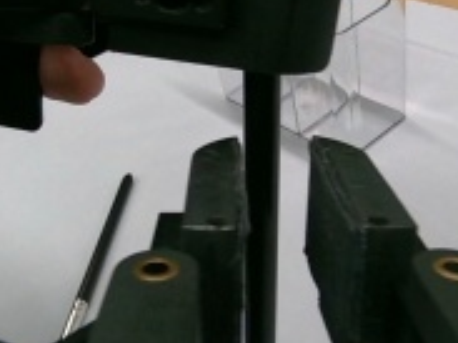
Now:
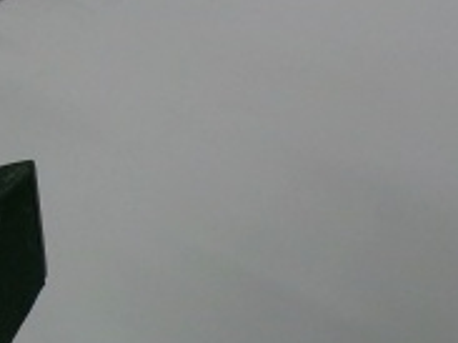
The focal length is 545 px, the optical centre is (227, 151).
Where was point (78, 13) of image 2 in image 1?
out of view
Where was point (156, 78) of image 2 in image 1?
out of view
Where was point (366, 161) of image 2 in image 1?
out of view
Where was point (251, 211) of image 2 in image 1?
out of view
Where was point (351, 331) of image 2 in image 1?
out of view
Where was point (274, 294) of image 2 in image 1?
out of view
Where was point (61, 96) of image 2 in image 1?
out of view
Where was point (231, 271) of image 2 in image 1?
out of view
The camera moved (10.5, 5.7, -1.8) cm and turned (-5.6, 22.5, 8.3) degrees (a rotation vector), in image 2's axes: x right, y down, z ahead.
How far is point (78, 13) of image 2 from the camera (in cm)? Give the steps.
Match in image 1: out of view, so can't triangulate
Depth ~ 34.7 cm
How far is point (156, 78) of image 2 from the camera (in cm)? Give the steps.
Match in image 1: out of view, so can't triangulate
Depth ~ 29.7 cm
